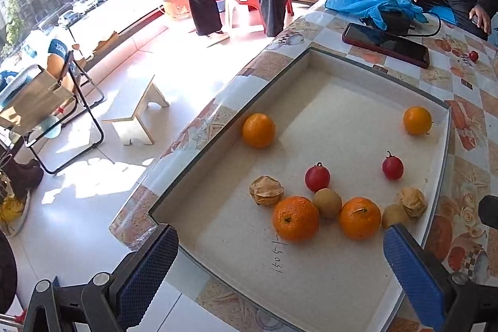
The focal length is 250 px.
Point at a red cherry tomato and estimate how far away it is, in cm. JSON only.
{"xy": [318, 176], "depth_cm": 21.4}
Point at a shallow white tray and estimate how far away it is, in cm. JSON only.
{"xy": [336, 112], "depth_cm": 28.5}
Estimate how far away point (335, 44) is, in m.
0.380
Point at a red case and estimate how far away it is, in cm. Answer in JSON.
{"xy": [424, 65], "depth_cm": 34.4}
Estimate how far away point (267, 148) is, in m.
0.257
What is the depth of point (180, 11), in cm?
141.0
